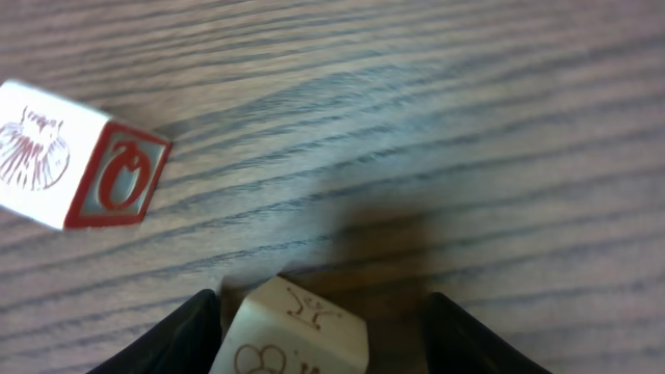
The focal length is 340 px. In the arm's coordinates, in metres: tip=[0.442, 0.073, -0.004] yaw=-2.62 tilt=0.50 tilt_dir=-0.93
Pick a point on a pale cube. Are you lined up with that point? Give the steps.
Pale cube: pixel (302, 331)
Where the gripper would land: (328, 309)
Error right in the picture ≈ -0.005 m
Error up in the picture ≈ 0.002 m
Picture right, in the arm's axes = (cos(yaw), sin(yaw)) = (cos(-2.62), sin(-2.62)) = (-0.867, -0.498)
Picture up, in the arm's axes = (-sin(yaw), cos(yaw)) = (0.498, -0.867)
Move = error right × picture right + error up × picture up = -0.005 × (-0.867, -0.498) + 0.002 × (0.498, -0.867) = (0.005, 0.001) m
Goal = tip + move = (0.442, 0.073) + (0.005, 0.001) = (0.447, 0.074) m
Distance to move = √(0.005² + 0.001²) = 0.005 m
Lined up (within 0.02 m)? 0.005 < 0.02, so yes
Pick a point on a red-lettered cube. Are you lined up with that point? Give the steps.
Red-lettered cube: pixel (84, 156)
Where the gripper would land: (328, 309)
Error right in the picture ≈ -0.056 m
Error up in the picture ≈ 0.040 m
Picture right, in the arm's axes = (cos(yaw), sin(yaw)) = (cos(-2.62), sin(-2.62)) = (-0.867, -0.498)
Picture up, in the arm's axes = (-sin(yaw), cos(yaw)) = (0.498, -0.867)
Move = error right × picture right + error up × picture up = -0.056 × (-0.867, -0.498) + 0.040 × (0.498, -0.867) = (0.068, -0.007) m
Goal = tip + move = (0.442, 0.073) + (0.068, -0.007) = (0.510, 0.066) m
Distance to move = √(0.068² + (-0.007)²) = 0.068 m
Lined up (within 0.02 m)? 0.068 ≥ 0.02, so no
